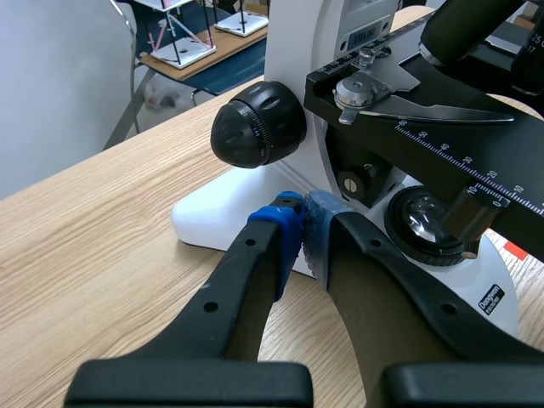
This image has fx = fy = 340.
nearest to cam (the stage clip at (399, 97)|the spot at (23, 132)): The stage clip at (399, 97).
farther object (the spot at (497, 160) | the spot at (252, 143)): The spot at (252, 143).
front-most of the spot at (249, 252), the spot at (398, 82): The spot at (249, 252).
camera-to-spot at (347, 250) distance: 0.10 m.
d(the spot at (315, 302), the stage clip at (399, 97)): 0.19 m.
the spot at (398, 82) to the spot at (347, 250) straight line: 0.10 m.
